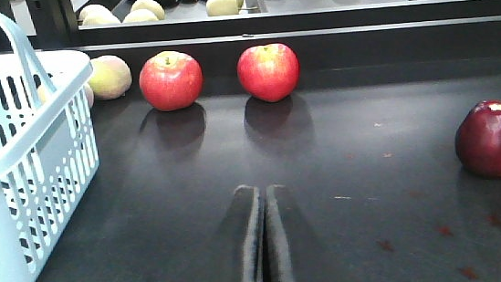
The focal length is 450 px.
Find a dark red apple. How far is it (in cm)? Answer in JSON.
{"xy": [492, 140], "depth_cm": 49.3}
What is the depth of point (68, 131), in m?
0.49
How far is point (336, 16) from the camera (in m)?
0.91
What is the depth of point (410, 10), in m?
0.91
